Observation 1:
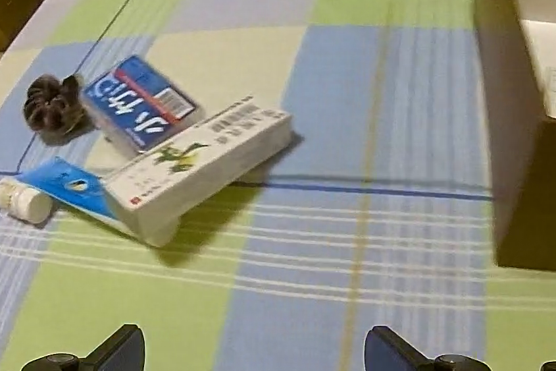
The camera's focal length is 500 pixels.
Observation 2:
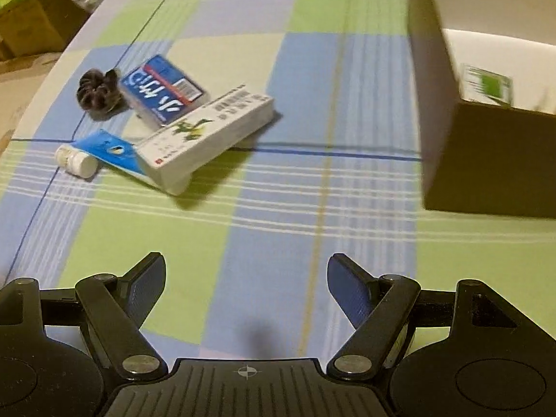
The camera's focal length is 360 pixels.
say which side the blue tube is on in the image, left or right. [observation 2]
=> left
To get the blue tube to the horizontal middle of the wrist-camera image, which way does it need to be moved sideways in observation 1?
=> right
